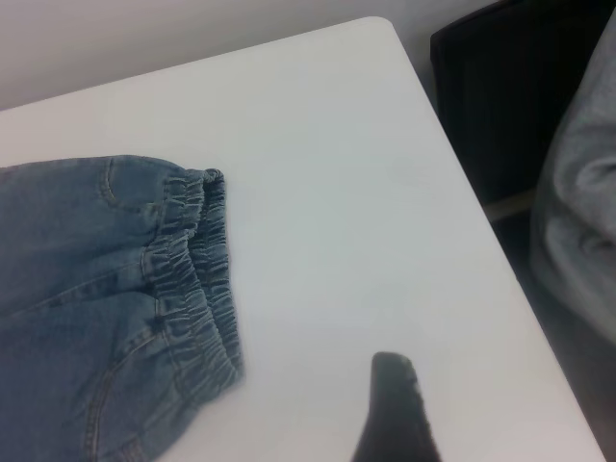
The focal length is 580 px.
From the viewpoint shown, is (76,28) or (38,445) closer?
(38,445)

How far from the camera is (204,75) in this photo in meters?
0.656

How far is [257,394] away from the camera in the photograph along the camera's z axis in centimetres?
43.8

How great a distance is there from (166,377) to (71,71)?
415mm

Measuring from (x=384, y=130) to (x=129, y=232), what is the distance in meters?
0.260

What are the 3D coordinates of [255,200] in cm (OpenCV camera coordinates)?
(-4.4, -3.3, 54.3)

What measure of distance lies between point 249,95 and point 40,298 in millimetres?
289

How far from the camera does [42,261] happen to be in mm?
540

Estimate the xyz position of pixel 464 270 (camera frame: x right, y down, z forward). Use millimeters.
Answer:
(129, 28, 468)

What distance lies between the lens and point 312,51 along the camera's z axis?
2.134ft

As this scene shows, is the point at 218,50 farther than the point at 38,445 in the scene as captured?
Yes

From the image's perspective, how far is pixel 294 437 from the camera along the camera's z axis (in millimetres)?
416

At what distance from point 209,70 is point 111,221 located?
21.7 centimetres

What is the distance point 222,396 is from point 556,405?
236 mm

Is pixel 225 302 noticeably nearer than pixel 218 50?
Yes

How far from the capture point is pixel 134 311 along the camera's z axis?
49.3 cm

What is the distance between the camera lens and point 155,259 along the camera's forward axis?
1.706ft

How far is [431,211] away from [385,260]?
0.206 ft

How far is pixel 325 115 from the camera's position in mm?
592

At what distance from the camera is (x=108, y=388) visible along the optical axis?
0.457 metres

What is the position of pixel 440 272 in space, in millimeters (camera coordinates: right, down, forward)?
(110, 30, 471)
